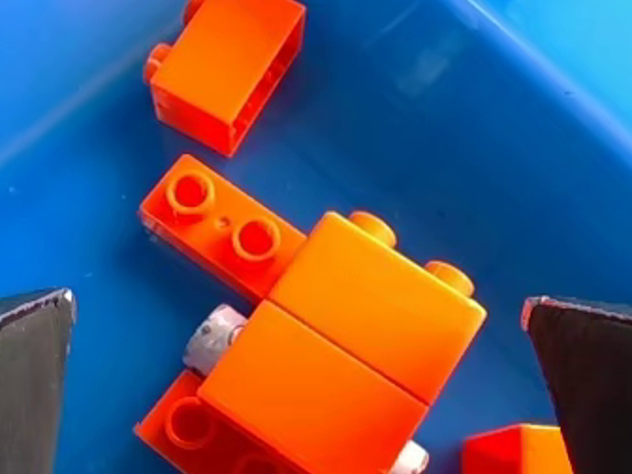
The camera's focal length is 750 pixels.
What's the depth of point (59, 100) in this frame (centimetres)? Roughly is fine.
15
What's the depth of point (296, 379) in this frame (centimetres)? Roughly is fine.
11
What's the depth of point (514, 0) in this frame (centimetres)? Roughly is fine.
17
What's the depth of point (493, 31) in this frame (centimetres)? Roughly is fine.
17
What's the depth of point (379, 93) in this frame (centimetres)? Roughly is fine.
17
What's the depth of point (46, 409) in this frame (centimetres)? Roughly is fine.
9
